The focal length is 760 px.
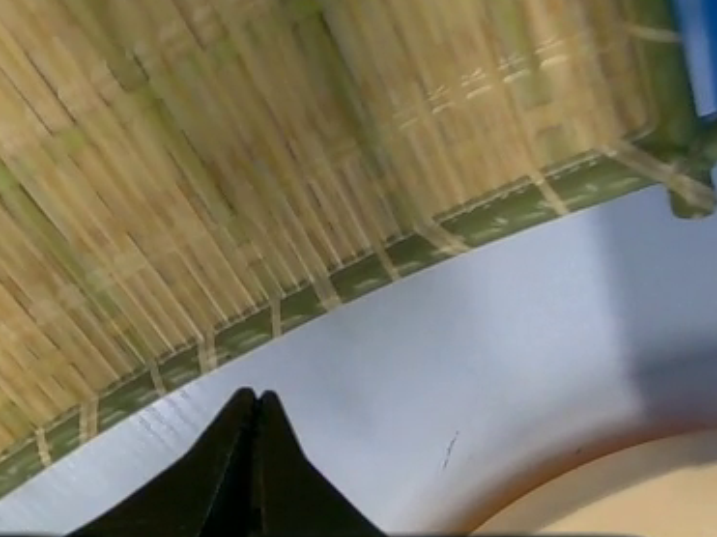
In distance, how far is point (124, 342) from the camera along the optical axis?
0.557ft

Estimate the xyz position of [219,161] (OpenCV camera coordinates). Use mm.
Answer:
(-29, -22, 154)

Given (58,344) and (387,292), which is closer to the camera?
(58,344)

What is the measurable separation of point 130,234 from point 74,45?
0.041 metres

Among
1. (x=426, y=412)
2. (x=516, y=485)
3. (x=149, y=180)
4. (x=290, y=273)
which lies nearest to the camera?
(x=149, y=180)

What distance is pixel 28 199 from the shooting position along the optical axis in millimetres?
148

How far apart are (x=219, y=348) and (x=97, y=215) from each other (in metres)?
0.043

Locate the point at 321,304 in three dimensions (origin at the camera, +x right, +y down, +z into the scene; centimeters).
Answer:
(-0.9, 0.8, 17.6)

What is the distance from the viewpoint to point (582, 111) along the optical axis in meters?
0.166

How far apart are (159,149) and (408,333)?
0.266 ft

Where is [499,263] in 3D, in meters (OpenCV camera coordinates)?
(0.034, -0.001, 0.192)

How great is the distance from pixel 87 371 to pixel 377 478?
0.097 meters

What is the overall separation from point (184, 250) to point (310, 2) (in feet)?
0.188

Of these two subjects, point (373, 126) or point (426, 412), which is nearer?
point (373, 126)

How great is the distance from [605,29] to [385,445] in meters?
0.123

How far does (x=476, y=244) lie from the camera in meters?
0.174

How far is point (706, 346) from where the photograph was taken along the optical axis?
0.751 feet

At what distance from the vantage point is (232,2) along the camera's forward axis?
0.138 meters

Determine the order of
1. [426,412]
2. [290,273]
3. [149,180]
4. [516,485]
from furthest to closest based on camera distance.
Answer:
[516,485]
[426,412]
[290,273]
[149,180]

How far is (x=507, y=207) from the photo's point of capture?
17.2 cm

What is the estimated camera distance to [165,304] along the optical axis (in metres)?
0.169

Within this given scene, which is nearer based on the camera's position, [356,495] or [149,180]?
[149,180]

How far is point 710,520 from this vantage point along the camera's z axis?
0.280 m
